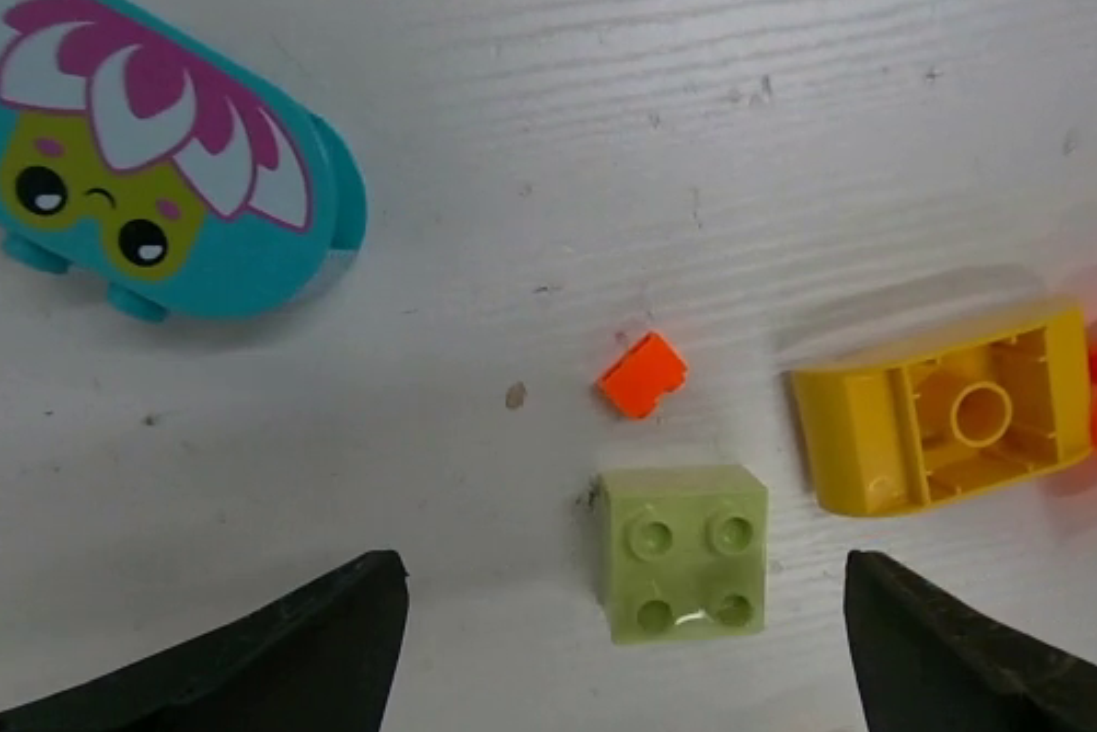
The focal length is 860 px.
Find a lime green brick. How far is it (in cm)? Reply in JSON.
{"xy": [686, 529], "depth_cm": 16.8}
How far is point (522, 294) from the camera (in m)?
0.17
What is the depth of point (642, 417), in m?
0.18
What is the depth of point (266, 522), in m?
0.17
